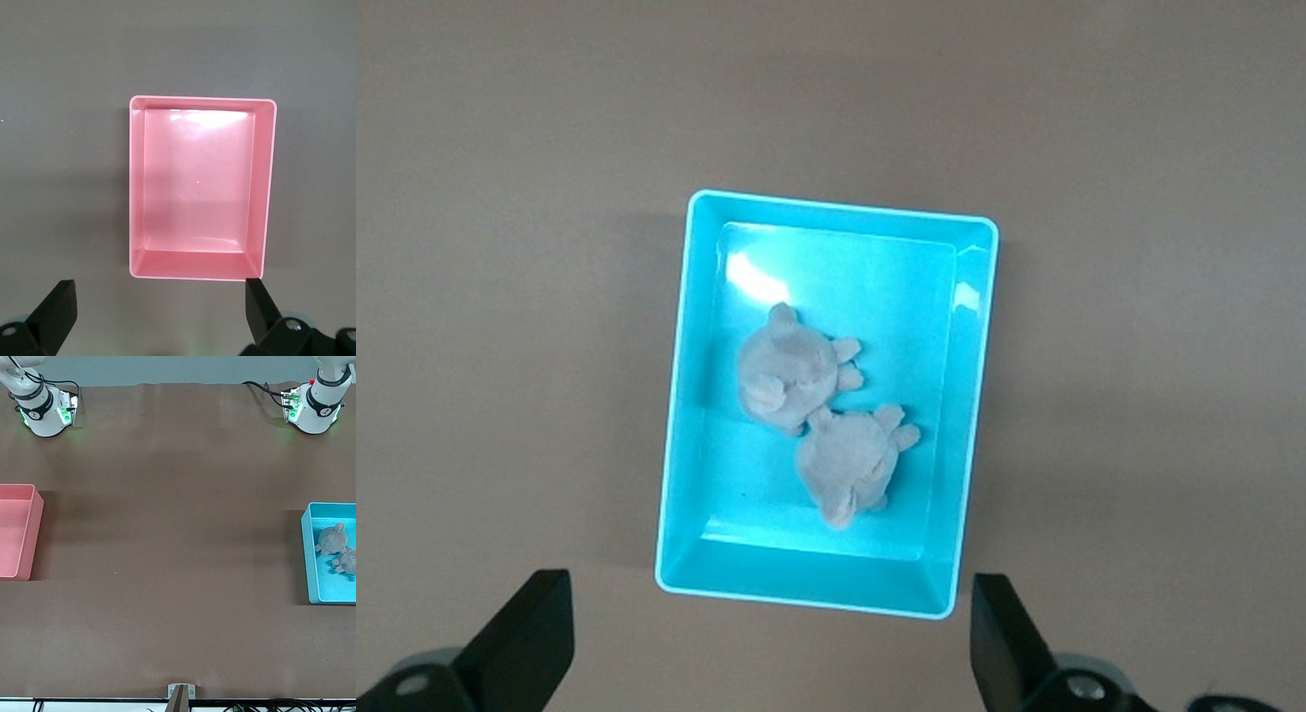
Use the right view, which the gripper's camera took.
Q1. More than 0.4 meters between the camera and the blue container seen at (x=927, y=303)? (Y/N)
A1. Y.

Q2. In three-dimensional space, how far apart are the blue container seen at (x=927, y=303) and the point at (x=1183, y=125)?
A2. Around 0.286 meters.

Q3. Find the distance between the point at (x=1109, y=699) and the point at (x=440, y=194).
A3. Around 0.684 meters.

